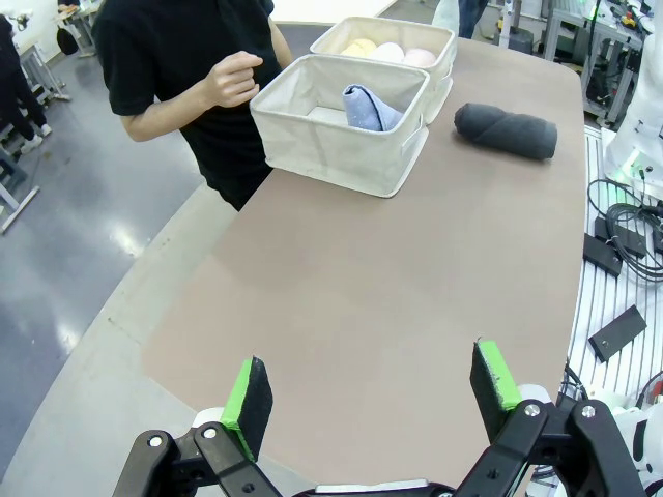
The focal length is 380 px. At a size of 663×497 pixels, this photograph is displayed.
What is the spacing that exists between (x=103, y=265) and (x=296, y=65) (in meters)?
1.67

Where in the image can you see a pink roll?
(420, 58)

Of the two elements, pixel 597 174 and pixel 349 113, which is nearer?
pixel 349 113

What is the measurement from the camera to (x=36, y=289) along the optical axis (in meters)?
1.77

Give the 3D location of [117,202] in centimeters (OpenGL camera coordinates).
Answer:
(-132.2, 31.1, -207.3)

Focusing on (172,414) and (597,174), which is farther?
(172,414)

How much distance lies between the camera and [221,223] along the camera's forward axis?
1.85 meters

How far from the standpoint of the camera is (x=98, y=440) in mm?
1251

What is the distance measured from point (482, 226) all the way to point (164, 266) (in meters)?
1.57

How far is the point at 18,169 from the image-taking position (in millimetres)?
2391

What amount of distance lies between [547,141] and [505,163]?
9.9cm

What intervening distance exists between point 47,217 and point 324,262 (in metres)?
2.52

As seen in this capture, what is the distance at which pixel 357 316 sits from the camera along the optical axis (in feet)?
1.75

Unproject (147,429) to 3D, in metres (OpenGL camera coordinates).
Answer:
(-0.737, -0.719, -1.280)

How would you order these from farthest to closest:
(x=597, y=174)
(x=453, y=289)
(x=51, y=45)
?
1. (x=51, y=45)
2. (x=597, y=174)
3. (x=453, y=289)

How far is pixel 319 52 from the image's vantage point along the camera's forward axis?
2.517 ft

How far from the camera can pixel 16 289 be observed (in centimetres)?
179.3

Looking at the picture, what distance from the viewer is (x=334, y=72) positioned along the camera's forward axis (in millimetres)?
729
